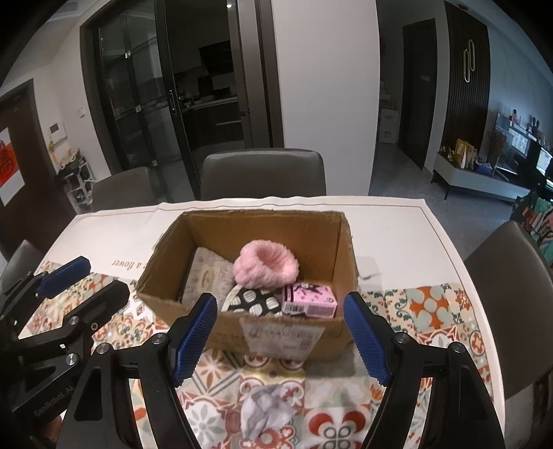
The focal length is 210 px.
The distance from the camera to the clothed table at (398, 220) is 18.4 in.
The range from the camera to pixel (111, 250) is 18.7 in.
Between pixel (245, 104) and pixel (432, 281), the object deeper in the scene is pixel (245, 104).
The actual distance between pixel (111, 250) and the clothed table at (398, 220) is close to 30.8 in.
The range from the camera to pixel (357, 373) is 9.5 in.
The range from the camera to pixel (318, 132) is 46.3 in.
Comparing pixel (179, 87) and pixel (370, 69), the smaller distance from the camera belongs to pixel (370, 69).
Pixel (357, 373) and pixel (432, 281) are 9.3 in apart.
